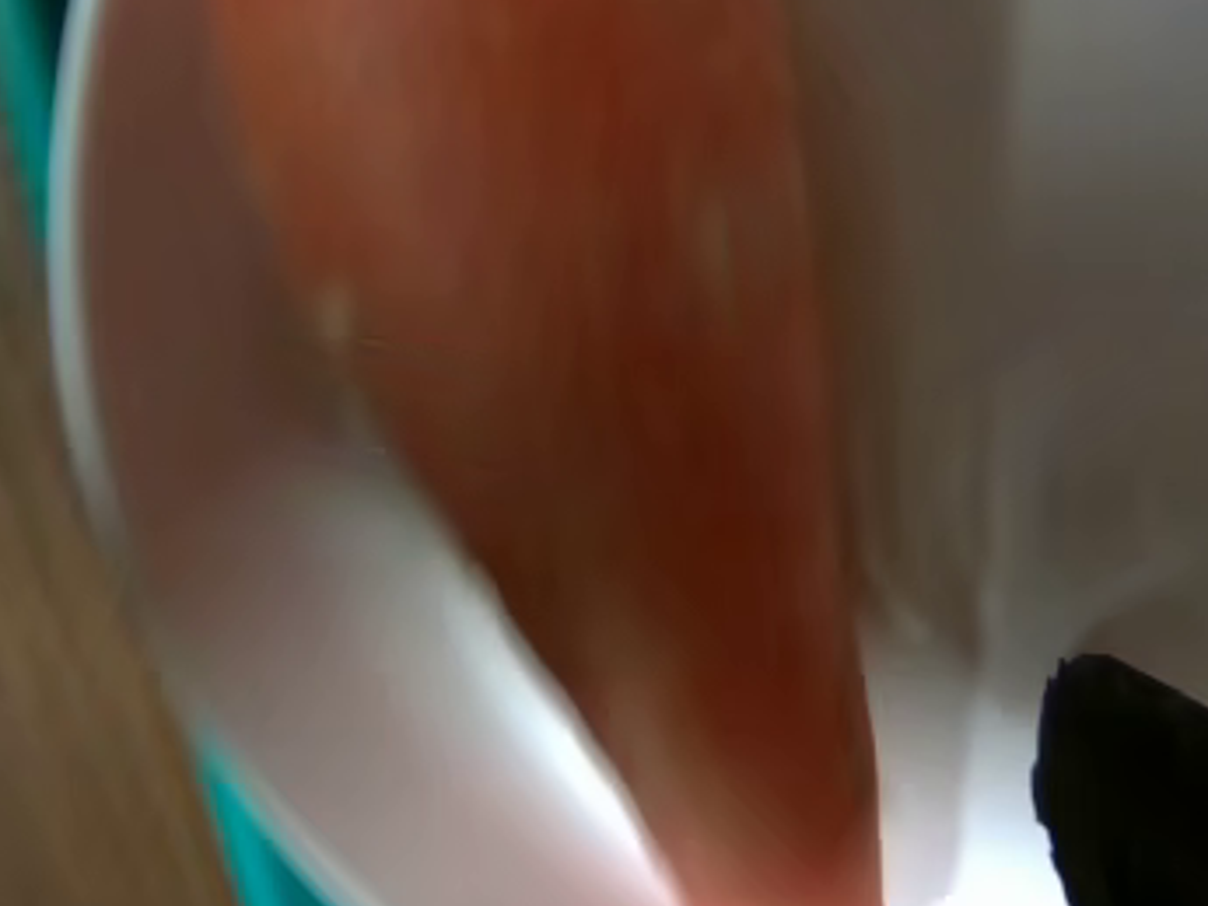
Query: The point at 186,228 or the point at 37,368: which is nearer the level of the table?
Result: the point at 37,368
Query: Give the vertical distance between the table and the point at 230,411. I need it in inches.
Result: 0.8 inches
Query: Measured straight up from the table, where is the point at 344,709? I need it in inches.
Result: 0.7 inches
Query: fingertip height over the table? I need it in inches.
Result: 0.8 inches
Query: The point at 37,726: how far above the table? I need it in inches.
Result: 0.0 inches
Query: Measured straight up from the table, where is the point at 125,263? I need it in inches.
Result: 1.0 inches
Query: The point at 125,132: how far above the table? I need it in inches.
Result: 1.0 inches
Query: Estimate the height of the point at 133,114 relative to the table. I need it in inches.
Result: 1.0 inches
